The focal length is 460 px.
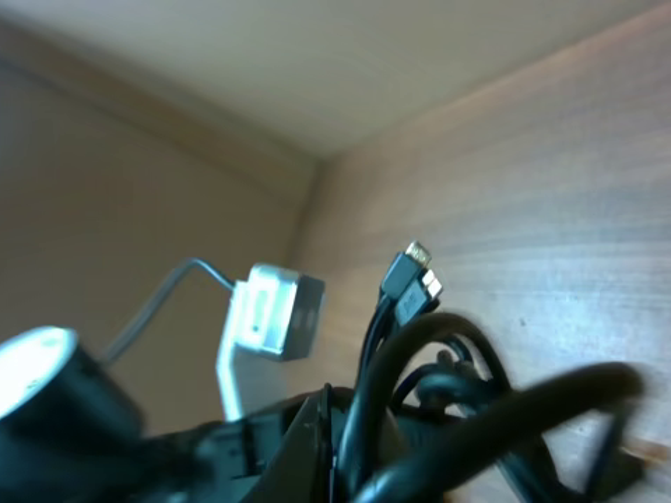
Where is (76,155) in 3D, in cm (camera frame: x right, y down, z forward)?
(-48.7, -18.0, 86.2)

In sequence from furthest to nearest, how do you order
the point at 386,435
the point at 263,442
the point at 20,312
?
the point at 20,312 → the point at 263,442 → the point at 386,435

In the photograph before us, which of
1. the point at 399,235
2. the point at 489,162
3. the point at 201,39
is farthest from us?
the point at 201,39

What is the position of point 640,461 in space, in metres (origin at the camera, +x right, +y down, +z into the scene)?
(0.199, 0.137, 0.287)

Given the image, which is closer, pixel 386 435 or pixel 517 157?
pixel 386 435

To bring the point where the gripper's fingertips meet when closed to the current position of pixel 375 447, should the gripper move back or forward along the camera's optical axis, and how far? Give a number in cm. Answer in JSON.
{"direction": "back", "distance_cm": 2.6}

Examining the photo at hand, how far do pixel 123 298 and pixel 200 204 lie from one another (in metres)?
0.237

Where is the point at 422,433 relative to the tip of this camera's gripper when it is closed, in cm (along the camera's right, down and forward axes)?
(3.5, 4.3, 9.6)

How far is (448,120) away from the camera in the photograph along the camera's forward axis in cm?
64.2

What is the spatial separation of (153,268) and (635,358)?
833 millimetres

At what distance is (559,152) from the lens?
44.0cm

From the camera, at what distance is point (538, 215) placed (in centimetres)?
43.6

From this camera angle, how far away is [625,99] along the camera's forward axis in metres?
0.393

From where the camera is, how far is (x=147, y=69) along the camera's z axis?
35.19 inches

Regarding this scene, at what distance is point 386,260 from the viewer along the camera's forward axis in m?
0.653

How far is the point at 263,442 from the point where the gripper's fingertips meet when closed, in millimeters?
104

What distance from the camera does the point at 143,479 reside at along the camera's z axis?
0.212 metres

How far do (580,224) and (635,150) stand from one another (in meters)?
0.074

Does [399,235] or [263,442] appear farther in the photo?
[399,235]

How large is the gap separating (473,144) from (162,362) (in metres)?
0.722

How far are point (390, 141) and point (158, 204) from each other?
0.479 m

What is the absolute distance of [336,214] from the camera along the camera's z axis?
876 millimetres

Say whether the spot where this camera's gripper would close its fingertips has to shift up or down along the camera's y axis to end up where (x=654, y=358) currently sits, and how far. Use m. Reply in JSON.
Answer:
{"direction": "down", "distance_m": 0.039}

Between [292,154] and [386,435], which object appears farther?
[292,154]

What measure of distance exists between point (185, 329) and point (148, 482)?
75.9 centimetres

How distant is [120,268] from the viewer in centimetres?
89.1

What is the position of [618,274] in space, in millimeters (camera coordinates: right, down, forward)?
(221, 18, 345)
